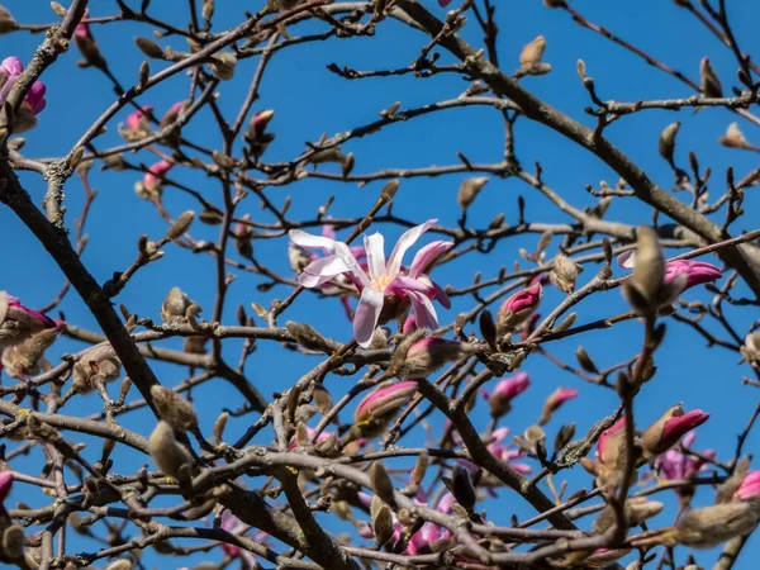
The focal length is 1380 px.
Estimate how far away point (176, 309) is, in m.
0.766
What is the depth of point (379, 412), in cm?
64.7
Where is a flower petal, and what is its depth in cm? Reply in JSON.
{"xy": [407, 245], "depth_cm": 74.9}
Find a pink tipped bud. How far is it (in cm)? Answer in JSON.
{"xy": [670, 430], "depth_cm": 66.6}
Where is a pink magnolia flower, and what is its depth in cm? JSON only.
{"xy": [379, 278], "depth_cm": 73.7}
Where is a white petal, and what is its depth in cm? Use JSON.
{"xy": [366, 316], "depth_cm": 68.2}
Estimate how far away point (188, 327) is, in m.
0.727
